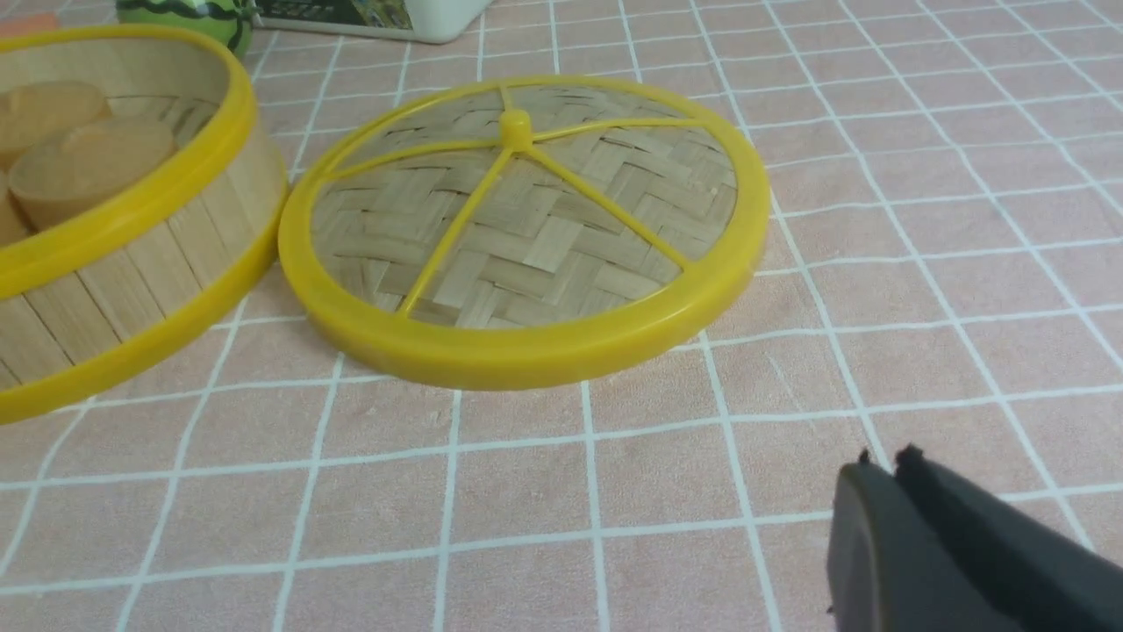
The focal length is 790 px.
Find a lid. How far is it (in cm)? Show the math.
Location: (524, 226)
Edges: (282, 258), (769, 207)
Size in the image = sqrt((769 - 282)^2 + (258 - 207)^2) = 490 px
Actual size ≈ 21.3 cm
Depth = focal length * actual size / size in the image = 790 * 21.3 / 490 = 34.3 cm
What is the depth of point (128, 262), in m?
0.310
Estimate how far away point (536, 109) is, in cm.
39.6
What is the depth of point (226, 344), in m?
0.341
